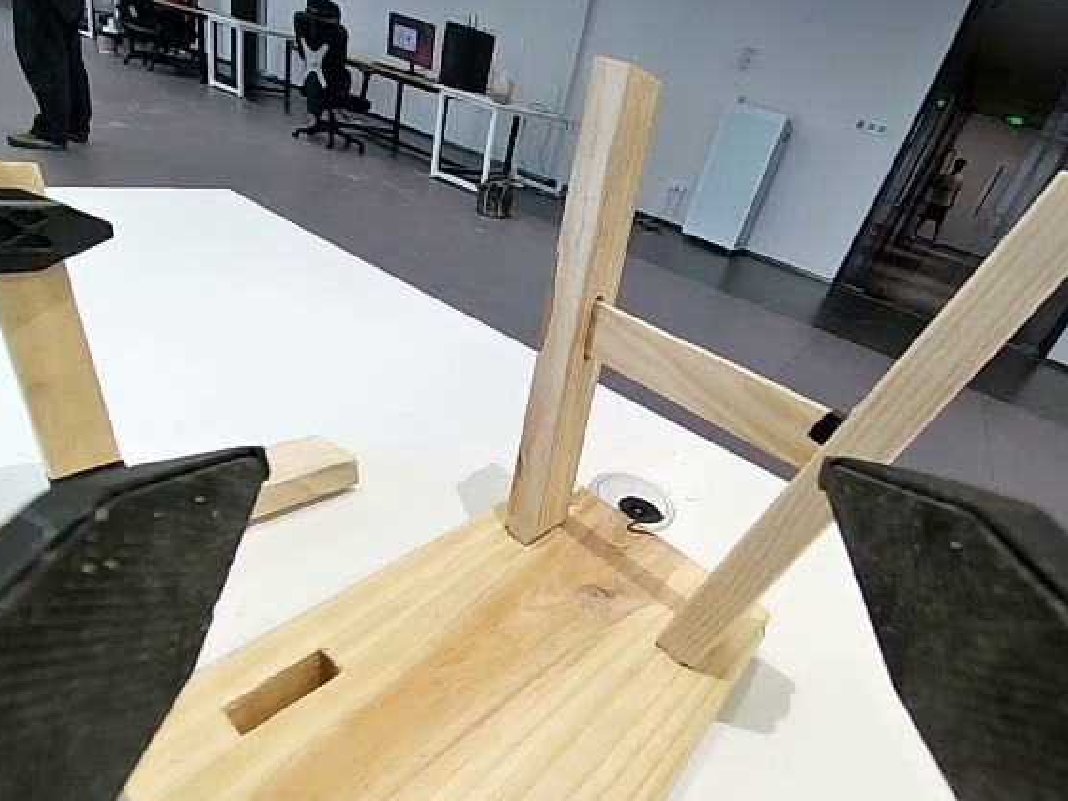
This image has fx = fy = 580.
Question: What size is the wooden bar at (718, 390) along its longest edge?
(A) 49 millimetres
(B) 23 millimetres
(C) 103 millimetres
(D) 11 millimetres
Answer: (C)

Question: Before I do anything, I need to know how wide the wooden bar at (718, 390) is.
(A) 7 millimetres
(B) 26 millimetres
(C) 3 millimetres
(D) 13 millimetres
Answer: (B)

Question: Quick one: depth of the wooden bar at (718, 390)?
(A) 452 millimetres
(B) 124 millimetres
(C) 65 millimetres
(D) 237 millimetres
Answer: (D)

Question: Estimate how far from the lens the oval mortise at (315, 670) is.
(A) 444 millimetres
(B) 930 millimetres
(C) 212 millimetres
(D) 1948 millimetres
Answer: (C)

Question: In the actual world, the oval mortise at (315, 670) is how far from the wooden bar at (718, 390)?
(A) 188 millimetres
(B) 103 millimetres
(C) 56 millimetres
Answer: (A)

